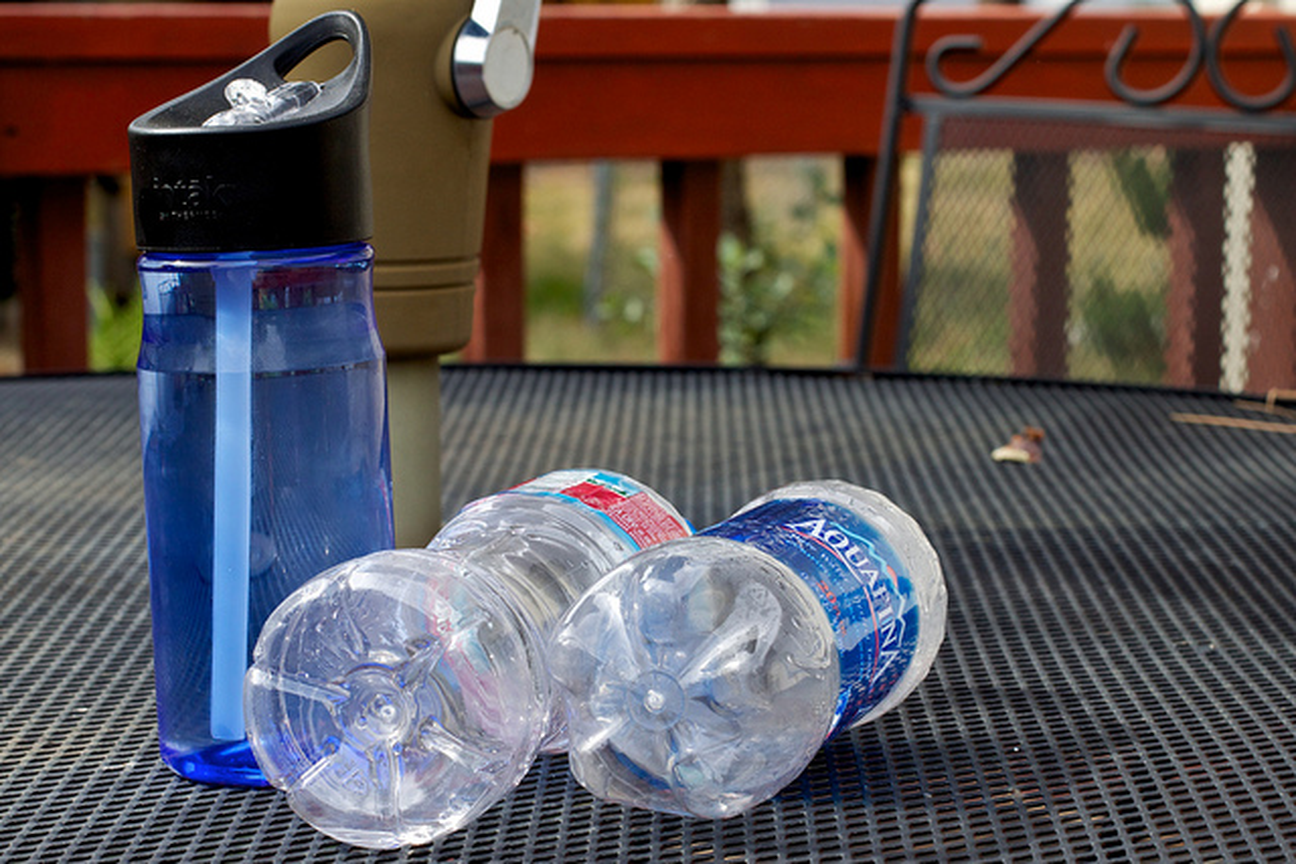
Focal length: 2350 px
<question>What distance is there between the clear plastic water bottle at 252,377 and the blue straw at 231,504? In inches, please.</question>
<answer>Around 1.5 inches, point to point.</answer>
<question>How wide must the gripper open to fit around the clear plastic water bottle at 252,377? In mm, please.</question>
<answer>Approximately 70 millimetres.</answer>
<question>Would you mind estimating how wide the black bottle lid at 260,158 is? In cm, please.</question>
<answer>Just about 7.3 centimetres.</answer>
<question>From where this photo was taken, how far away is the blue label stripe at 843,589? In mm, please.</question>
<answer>Estimated at 694 millimetres.</answer>
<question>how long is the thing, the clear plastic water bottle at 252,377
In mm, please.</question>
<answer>I'd say 215 millimetres.</answer>
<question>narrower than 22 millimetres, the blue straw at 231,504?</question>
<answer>yes</answer>
